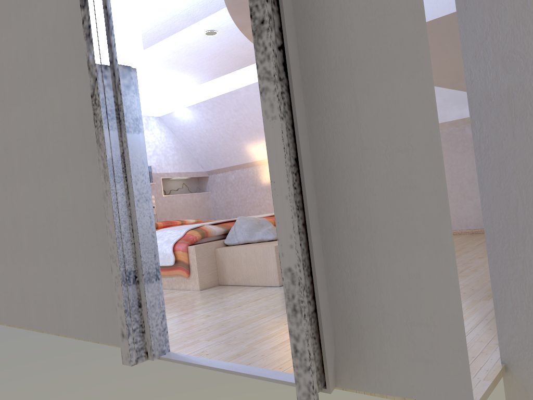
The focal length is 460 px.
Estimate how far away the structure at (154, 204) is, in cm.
704.4
